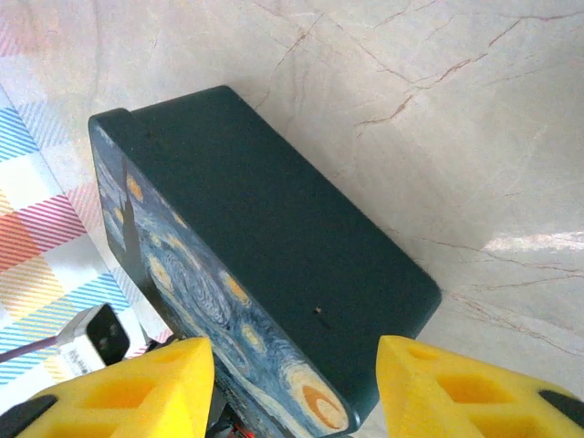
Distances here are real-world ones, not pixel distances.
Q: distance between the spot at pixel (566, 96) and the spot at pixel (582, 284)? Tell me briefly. Approximately 65mm.
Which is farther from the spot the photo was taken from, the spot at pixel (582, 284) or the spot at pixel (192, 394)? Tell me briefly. Farther: the spot at pixel (582, 284)
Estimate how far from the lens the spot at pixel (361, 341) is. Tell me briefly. 132mm.
